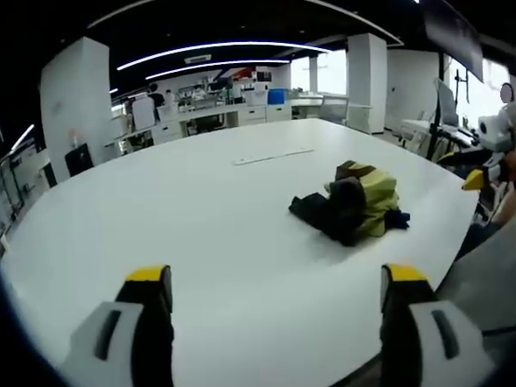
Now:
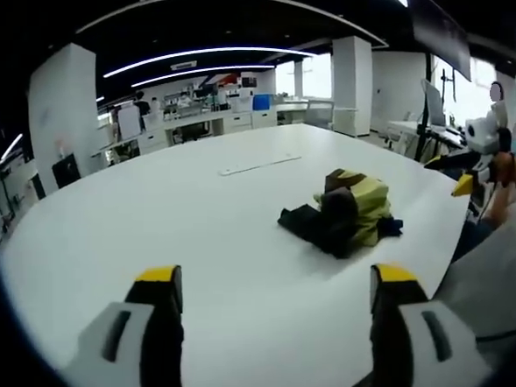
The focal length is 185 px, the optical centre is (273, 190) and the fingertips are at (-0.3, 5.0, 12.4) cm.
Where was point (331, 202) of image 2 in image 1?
[341, 190]
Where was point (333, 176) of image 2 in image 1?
[344, 167]
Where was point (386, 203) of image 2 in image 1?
[394, 196]
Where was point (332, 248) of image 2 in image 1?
[339, 236]
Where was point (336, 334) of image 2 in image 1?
[340, 321]
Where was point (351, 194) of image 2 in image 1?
[360, 184]
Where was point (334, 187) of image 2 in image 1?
[344, 176]
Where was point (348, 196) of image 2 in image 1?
[357, 185]
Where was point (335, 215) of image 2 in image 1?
[343, 202]
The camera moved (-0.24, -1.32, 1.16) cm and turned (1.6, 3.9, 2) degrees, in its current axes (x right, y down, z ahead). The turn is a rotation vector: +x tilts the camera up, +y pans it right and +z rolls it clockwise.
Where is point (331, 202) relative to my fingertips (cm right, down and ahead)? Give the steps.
In image 1: (341, 190)
Lens distortion: small
With the camera's turn undone = (341, 190) rotated by (-1.6, -3.9, -2) degrees = (327, 193)
Parallax in y = 193 − 202 = -9 px, too small to triangulate
Depth by eye ≈ 25.9 cm
Right of the camera ≈ 8.4 cm
Down from the camera ≈ 1.7 cm
From the fingertips = (right, down, depth) − fingertips = (8.4, 1.7, 25.9) − (-0.3, 5.0, 12.4) = (8.7, -3.3, 13.5) cm
Between the fingers? no
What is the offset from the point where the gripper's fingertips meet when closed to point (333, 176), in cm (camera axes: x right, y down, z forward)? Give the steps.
In image 1: (344, 167)
Lens distortion: small
With the camera's turn undone = (344, 167) rotated by (-1.6, -3.9, -2) degrees = (329, 171)
Parallax in y = 171 − 176 = -5 px, too small to triangulate
Depth by eye ≈ 34.3 cm
Right of the camera ≈ 11.5 cm
Down from the camera ≈ -2.7 cm
From the fingertips = (right, down, depth) − fingertips = (11.5, -2.7, 34.3) − (-0.3, 5.0, 12.4) = (11.8, -7.7, 21.9) cm
Between the fingers? no
